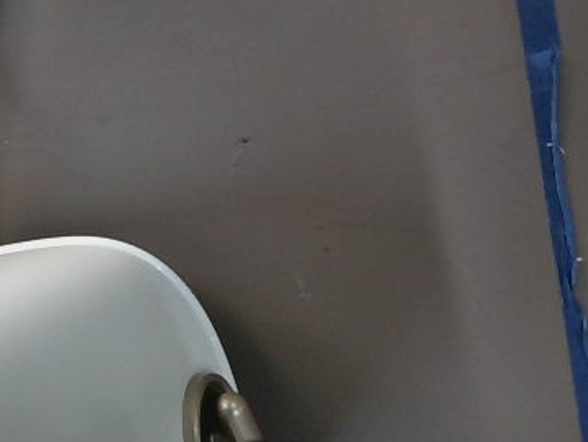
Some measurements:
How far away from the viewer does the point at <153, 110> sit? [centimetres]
25.3 centimetres
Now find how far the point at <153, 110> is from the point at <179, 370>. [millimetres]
89 millimetres
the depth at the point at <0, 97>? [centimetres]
26.4 centimetres
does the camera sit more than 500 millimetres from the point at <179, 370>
nope
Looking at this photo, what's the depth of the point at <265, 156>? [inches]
9.8 inches
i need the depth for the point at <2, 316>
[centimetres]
18.4 centimetres
